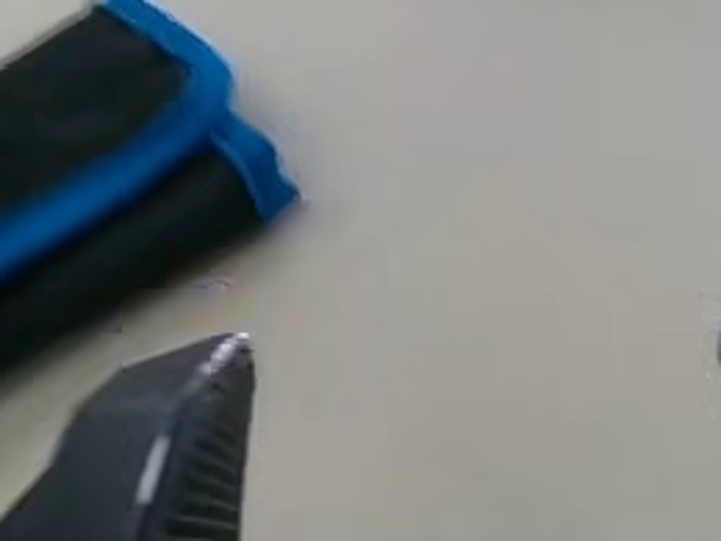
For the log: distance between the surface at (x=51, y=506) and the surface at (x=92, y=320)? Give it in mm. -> 130 mm
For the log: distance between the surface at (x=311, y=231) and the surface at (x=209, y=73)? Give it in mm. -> 44 mm
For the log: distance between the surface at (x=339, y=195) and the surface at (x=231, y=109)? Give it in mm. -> 39 mm
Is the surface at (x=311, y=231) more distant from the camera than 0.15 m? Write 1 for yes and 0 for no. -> 1
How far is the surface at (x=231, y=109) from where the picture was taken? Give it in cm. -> 23.0 cm
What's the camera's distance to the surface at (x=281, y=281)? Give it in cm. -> 19.2 cm
